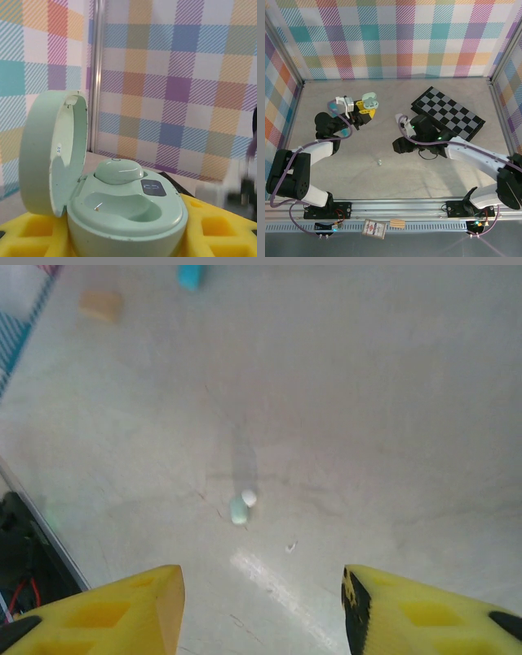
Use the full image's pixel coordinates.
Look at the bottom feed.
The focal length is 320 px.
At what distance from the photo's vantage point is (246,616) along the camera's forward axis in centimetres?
23.6

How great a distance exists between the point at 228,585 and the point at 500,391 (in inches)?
8.74

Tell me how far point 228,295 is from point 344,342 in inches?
5.09

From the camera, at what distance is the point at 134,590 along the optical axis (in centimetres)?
7.4

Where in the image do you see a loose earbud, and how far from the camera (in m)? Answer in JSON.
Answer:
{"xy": [250, 498], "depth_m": 0.250}

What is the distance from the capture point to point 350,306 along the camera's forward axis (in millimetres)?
236

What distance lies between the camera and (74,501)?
35.9cm

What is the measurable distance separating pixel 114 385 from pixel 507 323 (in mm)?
352

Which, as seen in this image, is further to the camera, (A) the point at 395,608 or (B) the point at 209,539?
(B) the point at 209,539

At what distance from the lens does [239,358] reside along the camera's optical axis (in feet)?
0.91

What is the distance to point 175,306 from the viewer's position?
1.082 feet

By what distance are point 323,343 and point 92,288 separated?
1.134 ft

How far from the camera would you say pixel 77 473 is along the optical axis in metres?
0.36

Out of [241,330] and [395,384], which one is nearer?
[395,384]

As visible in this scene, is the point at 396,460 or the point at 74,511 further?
the point at 74,511

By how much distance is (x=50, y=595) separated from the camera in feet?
1.10

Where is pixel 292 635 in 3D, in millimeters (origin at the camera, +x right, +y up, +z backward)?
(24, -119, -217)

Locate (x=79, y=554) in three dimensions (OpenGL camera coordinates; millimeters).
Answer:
(-190, -100, -340)
